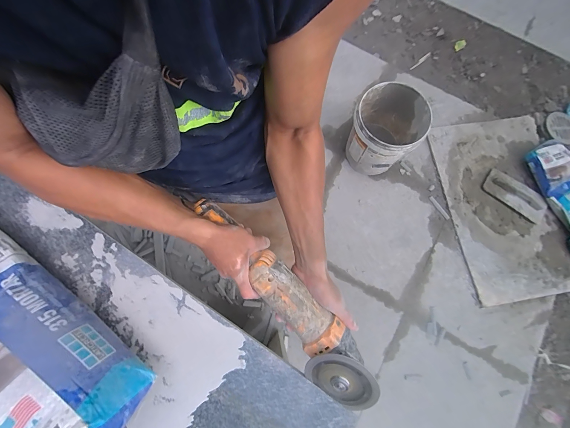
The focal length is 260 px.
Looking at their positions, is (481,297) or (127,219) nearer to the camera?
(127,219)

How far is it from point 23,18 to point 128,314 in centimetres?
38.7

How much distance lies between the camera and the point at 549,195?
1.201 meters

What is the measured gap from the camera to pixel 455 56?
1.548m

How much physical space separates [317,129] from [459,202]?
117.5 cm

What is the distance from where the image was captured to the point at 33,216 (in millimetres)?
438

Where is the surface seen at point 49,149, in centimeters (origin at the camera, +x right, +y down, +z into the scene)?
(-23.2, -6.3, 25.6)

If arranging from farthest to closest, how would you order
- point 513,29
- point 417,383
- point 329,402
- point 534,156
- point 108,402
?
1. point 513,29
2. point 534,156
3. point 417,383
4. point 329,402
5. point 108,402

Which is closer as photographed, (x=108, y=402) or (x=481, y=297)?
(x=108, y=402)

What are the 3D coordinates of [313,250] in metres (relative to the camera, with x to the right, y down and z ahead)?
(0.045, 0.058, 0.418)

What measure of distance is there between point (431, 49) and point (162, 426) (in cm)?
211.0

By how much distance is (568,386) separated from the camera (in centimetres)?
111.8

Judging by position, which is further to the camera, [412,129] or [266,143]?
[412,129]

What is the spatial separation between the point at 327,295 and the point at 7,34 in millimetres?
415

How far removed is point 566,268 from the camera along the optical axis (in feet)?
3.793

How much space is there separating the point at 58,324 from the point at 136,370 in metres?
0.113

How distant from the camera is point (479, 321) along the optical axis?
1.136m

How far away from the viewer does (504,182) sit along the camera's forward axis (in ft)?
4.140

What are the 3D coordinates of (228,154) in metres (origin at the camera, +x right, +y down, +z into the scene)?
(-0.089, -0.092, 0.409)

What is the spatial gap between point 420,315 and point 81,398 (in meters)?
1.203

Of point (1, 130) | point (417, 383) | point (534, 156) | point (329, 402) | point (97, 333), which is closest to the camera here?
point (1, 130)

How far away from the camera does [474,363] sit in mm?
1083

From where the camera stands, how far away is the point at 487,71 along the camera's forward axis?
1.494m
